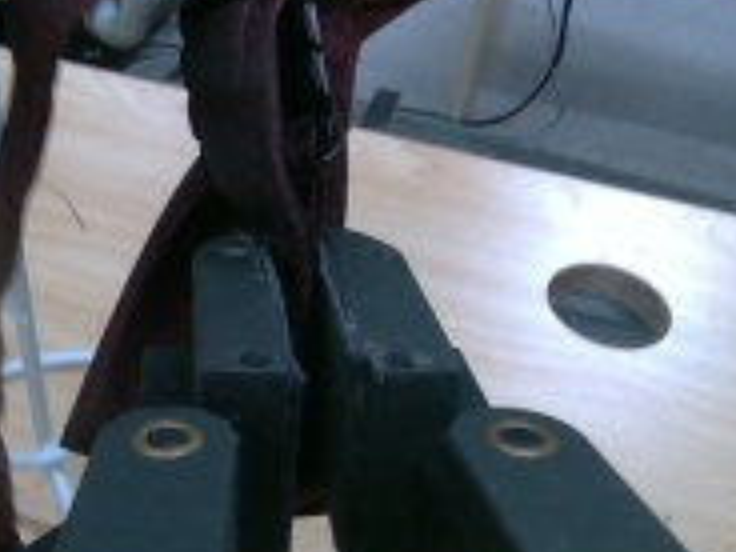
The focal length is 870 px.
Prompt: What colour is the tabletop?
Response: Light wood brown.

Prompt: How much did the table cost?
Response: Can't tell from the photo.

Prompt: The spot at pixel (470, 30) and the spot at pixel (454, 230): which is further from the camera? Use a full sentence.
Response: Depth comparison of the spot at pixel (470, 30) and the spot at pixel (454, 230): the farther is the spot at pixel (470, 30).

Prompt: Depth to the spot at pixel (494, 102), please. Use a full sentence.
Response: The estimated depth of the spot at pixel (494, 102) from the camera is 69.5 inches.

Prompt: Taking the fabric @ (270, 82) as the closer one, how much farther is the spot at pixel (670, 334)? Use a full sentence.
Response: The spot at pixel (670, 334) is farther from the camera than the fabric @ (270, 82) by 11.0 inches.

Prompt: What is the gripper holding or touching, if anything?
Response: The gripper is holding a piece of dark maroon fabric between its jaws.

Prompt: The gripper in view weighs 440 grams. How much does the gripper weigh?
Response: The gripper weighs 440 grams.

